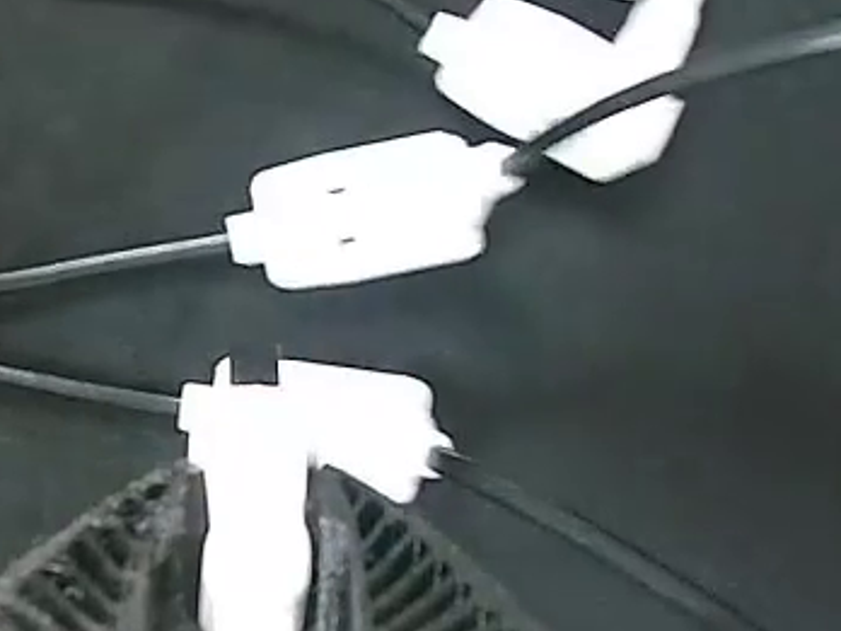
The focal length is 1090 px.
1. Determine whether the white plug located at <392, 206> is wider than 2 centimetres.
Yes.
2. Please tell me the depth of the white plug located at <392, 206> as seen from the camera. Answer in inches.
9.7
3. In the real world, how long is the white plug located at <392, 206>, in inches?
2.7
